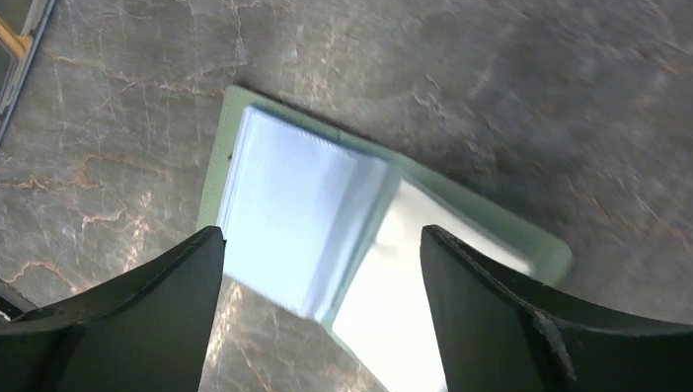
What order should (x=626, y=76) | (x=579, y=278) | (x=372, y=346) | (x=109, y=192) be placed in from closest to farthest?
(x=626, y=76) < (x=579, y=278) < (x=372, y=346) < (x=109, y=192)

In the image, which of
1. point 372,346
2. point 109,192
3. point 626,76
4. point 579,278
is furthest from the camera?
point 109,192

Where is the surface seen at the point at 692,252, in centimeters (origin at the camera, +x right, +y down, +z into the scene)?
(12.6, 2.0, 16.0)

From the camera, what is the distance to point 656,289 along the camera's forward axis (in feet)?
0.553

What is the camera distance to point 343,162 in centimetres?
18.5

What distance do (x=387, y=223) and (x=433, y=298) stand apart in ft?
0.185

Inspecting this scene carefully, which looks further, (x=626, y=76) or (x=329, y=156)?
(x=329, y=156)

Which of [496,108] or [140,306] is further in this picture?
[496,108]

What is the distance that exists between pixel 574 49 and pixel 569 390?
0.416ft

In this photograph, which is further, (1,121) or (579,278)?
(1,121)

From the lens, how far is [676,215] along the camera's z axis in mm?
158

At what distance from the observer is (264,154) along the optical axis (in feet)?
0.643

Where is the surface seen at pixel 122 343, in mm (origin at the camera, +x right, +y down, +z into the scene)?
(-40, 26, 74)

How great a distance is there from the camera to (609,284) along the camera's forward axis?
6.84 inches

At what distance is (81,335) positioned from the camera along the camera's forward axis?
0.203 feet

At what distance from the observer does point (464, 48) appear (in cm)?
16.1

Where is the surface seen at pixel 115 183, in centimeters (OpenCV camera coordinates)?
(-13.7, -0.8, 24.4)

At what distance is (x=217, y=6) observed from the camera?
0.186 m

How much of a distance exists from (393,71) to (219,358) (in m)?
0.204

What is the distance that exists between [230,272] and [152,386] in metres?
0.141

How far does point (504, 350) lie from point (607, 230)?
11.0 centimetres

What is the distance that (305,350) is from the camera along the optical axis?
0.239 meters

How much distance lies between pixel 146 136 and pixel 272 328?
12.7 cm
